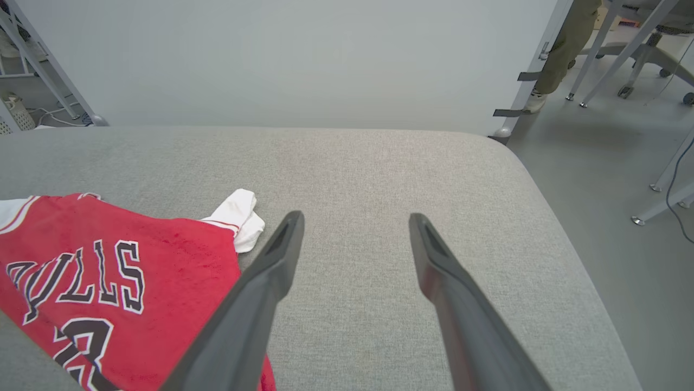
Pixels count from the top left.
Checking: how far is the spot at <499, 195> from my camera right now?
Around 36.7 centimetres.
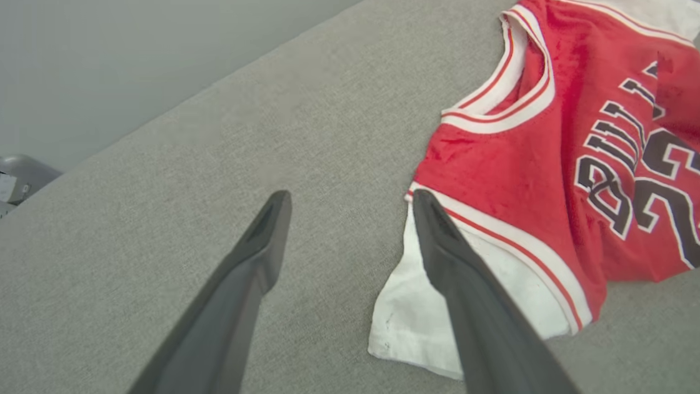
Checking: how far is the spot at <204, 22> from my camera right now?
Around 45.2 centimetres.
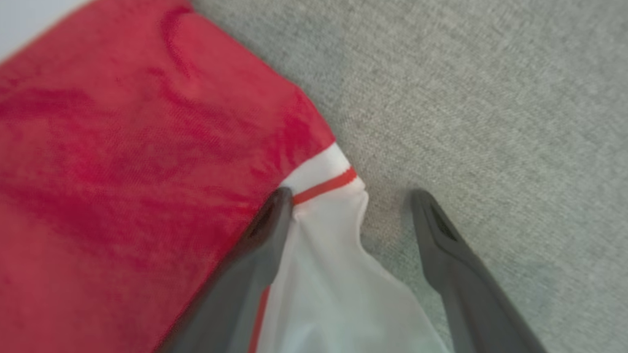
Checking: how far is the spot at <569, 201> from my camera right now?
Around 8.7 centimetres.
